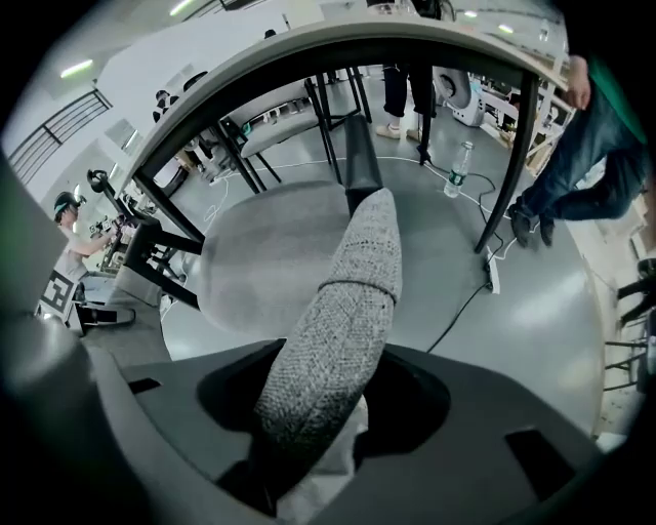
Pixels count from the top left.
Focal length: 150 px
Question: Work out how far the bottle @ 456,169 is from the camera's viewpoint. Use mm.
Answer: Around 566 millimetres.

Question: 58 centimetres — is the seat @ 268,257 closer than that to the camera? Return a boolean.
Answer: True

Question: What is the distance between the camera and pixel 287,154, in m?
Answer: Approximately 1.321 metres.

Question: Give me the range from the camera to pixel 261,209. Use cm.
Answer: I'd estimate 34.9 centimetres.

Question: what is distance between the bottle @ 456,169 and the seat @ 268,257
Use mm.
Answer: Somewhere around 955 millimetres.

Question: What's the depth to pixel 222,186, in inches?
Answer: Close to 58.0 inches.

